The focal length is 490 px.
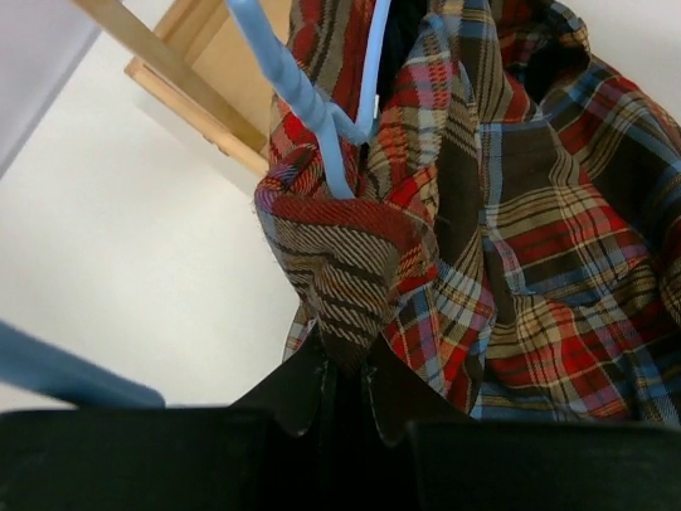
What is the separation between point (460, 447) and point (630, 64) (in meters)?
0.42

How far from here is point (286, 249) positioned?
0.11 m

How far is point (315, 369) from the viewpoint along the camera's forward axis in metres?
0.10

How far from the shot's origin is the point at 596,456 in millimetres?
32

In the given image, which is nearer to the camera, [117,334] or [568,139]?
[568,139]

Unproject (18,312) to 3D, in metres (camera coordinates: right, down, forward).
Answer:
(-0.336, 0.060, 0.509)

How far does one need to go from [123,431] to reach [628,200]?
0.33m

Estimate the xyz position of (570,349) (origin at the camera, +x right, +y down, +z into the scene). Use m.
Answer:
(0.138, 0.056, 0.291)

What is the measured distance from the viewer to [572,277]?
298 millimetres

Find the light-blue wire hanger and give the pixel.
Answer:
(312, 108)

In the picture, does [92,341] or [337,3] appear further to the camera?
[92,341]

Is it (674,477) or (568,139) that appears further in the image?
(568,139)

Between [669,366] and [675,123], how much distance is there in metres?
0.14

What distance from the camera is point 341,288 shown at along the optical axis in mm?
104

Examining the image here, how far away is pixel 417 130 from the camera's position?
14.7 cm

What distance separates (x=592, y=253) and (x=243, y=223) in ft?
0.93

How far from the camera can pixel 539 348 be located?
11.48 inches

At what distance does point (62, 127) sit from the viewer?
542mm
